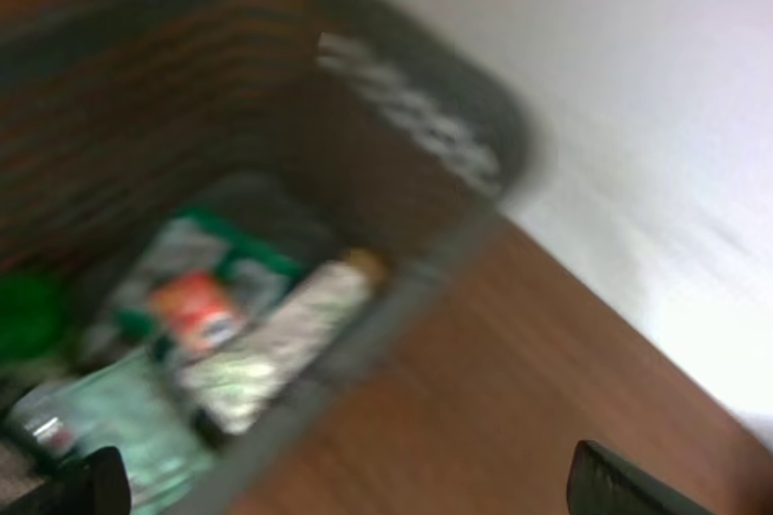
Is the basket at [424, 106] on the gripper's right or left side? Right.
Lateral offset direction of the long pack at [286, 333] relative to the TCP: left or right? Left.
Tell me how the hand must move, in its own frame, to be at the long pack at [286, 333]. Left: 6.2 centimeters, down: 18.2 centimeters and forward: 34.9 centimeters.
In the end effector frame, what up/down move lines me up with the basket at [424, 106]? Up: 1.7 centimeters.
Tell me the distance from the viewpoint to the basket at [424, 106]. Roughly 41.4 centimeters.
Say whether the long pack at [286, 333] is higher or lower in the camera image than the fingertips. Higher.
